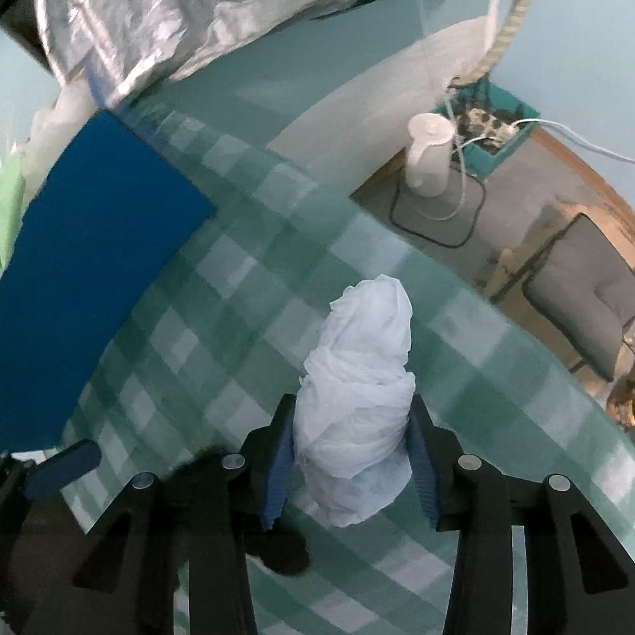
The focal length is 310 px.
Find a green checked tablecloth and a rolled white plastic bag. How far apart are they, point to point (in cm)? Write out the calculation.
Green checked tablecloth: pixel (465, 327), depth ≈ 14.5 cm
Rolled white plastic bag: pixel (360, 378), depth ≈ 10.4 cm
Gap across the image ≈ 5.6 cm
Depth gap = 14.5 - 10.4 = 4.1 cm
Straight-line distance = √(gap across the image² + depth gap²) = √(5.6² + 4.1²) = 6.9 cm
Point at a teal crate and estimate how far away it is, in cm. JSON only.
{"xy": [485, 126], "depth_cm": 80.1}
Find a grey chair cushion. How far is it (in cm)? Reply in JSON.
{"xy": [586, 297], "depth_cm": 53.5}
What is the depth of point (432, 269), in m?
0.152
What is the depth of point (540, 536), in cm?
5.3
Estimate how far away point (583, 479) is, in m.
0.121
